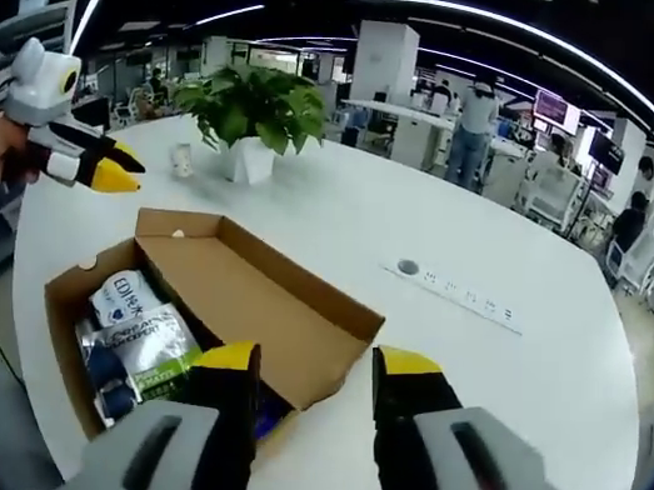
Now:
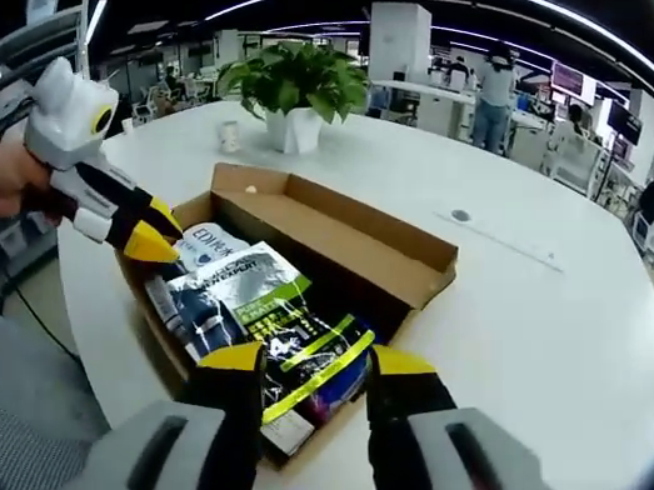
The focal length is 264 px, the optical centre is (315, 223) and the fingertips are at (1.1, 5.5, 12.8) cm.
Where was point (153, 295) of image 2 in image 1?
[79, 339]
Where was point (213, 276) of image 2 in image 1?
[120, 336]
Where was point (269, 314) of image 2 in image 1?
[163, 384]
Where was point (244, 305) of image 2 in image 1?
[142, 372]
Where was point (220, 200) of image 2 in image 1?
[141, 250]
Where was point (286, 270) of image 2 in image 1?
[185, 340]
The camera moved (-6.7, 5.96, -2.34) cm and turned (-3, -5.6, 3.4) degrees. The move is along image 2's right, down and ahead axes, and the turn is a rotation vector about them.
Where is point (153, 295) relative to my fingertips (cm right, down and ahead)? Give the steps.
In image 1: (79, 339)
Lens distortion: too large to triangulate
Depth by eye ≈ 25.4 cm
Right of the camera ≈ -18.7 cm
Down from the camera ≈ 8.3 cm
From the fingertips = (right, down, depth) − fingertips = (-18.7, 8.3, 25.4) − (1.1, 5.5, 12.8) = (-19.8, 2.8, 12.6) cm
Between the fingers? no
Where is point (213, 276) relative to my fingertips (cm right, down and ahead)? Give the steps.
In image 1: (120, 336)
Lens distortion: too large to triangulate
Depth by eye ≈ 23.3 cm
Right of the camera ≈ -9.7 cm
Down from the camera ≈ 5.1 cm
From the fingertips = (right, down, depth) − fingertips = (-9.7, 5.1, 23.3) − (1.1, 5.5, 12.8) = (-10.8, -0.4, 10.5) cm
Between the fingers? no
